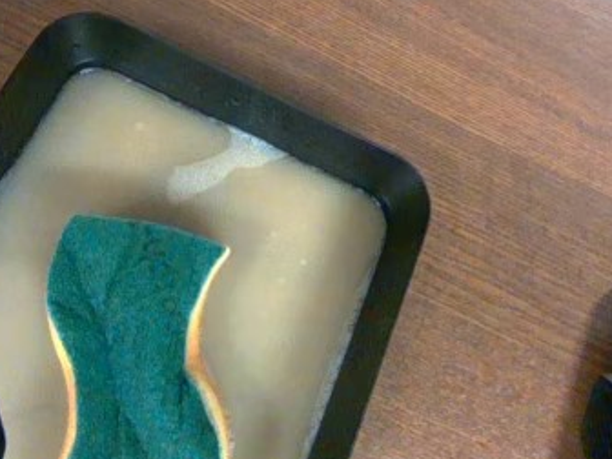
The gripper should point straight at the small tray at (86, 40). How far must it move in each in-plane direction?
left by 98 mm and up by 19 mm
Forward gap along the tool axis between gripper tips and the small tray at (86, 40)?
211 mm
